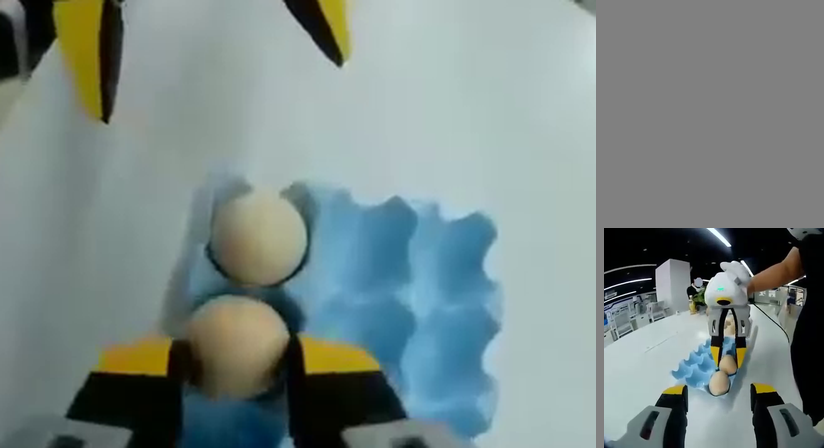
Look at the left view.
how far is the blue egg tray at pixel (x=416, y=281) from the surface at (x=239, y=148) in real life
Straight line: 0.121 meters.
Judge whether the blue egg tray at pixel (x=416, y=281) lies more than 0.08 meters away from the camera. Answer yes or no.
Yes.
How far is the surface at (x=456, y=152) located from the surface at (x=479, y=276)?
Roughly 0.091 meters.
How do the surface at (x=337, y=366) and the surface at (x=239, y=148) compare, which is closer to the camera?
The nearer one is the surface at (x=337, y=366).
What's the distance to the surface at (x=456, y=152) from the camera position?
It's 0.215 meters away.
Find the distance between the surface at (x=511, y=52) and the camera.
About 0.266 meters.
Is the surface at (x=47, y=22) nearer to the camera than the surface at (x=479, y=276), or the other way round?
the surface at (x=479, y=276)
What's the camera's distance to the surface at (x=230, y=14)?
Looks like 0.235 meters.
